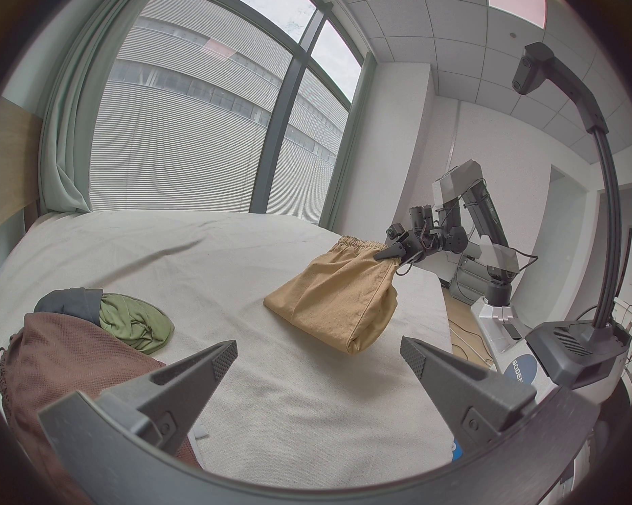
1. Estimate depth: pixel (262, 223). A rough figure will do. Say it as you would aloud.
One hundred thirteen centimetres
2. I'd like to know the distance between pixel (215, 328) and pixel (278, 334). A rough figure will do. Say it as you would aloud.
Twelve centimetres
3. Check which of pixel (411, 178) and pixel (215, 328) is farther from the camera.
Pixel (411, 178)
